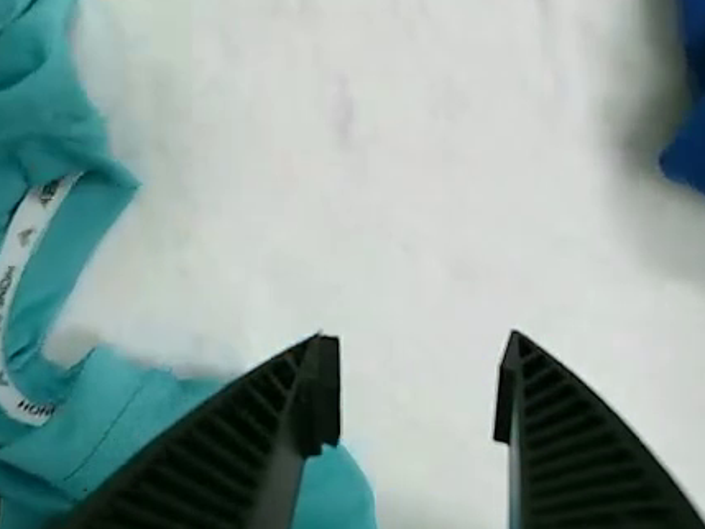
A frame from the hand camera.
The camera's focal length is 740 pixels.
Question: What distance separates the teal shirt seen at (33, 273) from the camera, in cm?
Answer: The teal shirt seen at (33, 273) appears at a camera distance of 23.1cm.

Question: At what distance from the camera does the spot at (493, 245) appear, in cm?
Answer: The depth of the spot at (493, 245) is 22.2cm.

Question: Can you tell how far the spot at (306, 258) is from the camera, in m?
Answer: In camera coordinates, the spot at (306, 258) has a depth of 0.229m.

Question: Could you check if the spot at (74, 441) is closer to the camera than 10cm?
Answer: no

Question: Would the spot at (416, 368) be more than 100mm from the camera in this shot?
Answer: yes

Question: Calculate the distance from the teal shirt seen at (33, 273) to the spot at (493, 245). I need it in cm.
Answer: A straight line from the teal shirt seen at (33, 273) to the spot at (493, 245) would be 14.0cm long.

